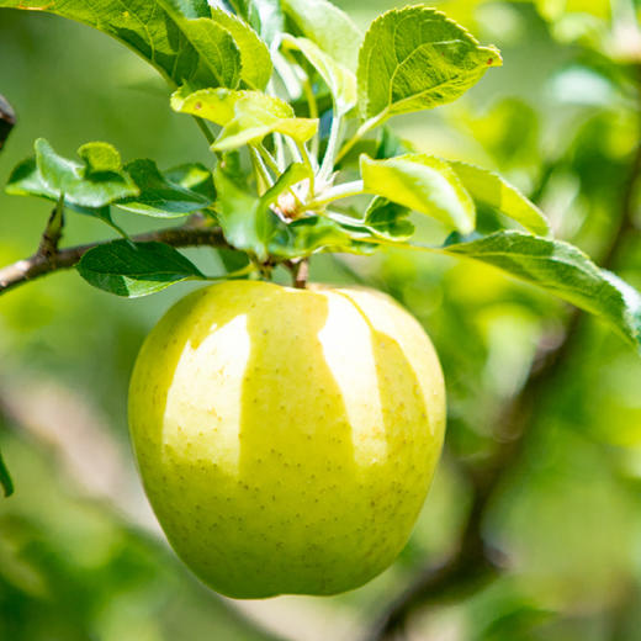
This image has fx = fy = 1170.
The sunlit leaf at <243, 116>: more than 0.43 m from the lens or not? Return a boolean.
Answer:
False
